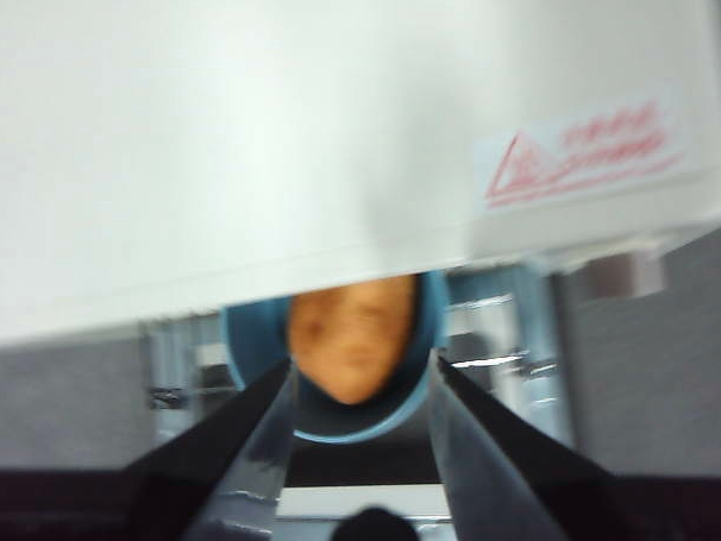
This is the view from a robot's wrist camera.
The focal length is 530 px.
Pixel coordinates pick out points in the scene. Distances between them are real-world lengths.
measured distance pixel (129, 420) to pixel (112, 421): 2.0 cm
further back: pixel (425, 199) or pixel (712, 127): pixel (425, 199)
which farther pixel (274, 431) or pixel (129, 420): pixel (129, 420)
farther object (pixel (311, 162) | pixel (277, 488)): pixel (311, 162)
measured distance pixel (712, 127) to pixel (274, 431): 13.8 cm
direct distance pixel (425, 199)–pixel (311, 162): 4.6 cm
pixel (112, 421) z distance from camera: 49.1 cm
